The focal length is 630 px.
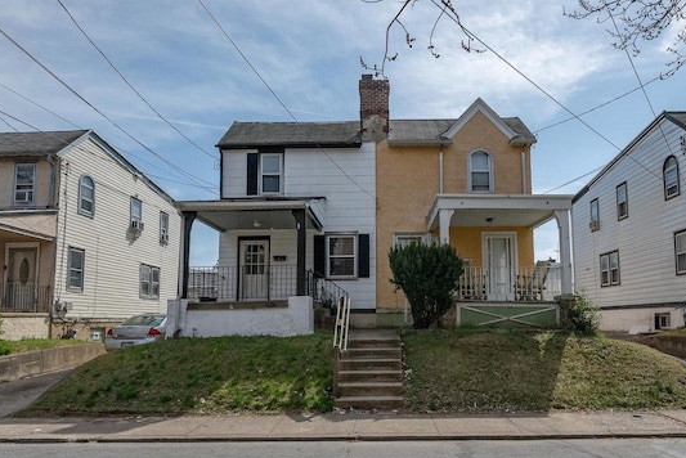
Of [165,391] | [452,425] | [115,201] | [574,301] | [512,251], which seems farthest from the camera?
[115,201]

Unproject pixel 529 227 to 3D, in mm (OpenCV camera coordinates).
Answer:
(5529, -58, 18470)

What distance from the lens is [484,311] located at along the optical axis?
15109 millimetres

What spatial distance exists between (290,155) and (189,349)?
7.50 meters

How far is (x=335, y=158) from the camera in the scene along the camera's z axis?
19.2 m

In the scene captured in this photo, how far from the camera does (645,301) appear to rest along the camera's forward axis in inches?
888

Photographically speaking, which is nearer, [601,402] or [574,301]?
[601,402]

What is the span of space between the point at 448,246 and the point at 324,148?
239 inches

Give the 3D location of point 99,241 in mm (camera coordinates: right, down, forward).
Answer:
(-8947, 446, 23529)

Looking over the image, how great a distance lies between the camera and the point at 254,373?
12244 mm

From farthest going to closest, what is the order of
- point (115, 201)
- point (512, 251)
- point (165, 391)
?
point (115, 201), point (512, 251), point (165, 391)

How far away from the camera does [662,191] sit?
70.6ft

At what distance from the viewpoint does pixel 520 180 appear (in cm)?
1871

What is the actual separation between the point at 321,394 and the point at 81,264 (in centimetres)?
1435

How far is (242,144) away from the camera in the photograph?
62.9 feet

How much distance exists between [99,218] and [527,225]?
15.4m

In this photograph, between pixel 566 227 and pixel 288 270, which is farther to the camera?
pixel 288 270

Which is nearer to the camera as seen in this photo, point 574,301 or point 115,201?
point 574,301

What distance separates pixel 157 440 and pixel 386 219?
1102 centimetres

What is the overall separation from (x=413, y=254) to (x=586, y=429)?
20.4 ft

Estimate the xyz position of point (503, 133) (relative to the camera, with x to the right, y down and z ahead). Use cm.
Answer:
(491, -293, 1903)

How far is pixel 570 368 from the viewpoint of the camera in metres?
12.1

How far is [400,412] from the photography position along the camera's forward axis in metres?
10.7
